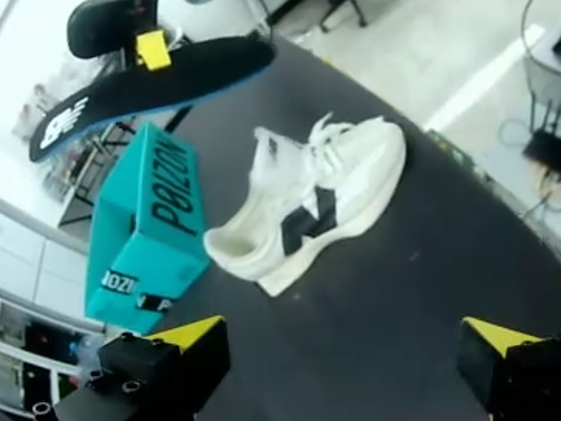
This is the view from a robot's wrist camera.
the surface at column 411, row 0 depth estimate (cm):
175.4
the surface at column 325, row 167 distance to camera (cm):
37.1
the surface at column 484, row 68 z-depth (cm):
118.5
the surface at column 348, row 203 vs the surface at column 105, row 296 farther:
surface at column 105, row 296
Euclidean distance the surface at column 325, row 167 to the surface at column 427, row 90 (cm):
129.3
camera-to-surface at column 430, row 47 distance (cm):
147.0
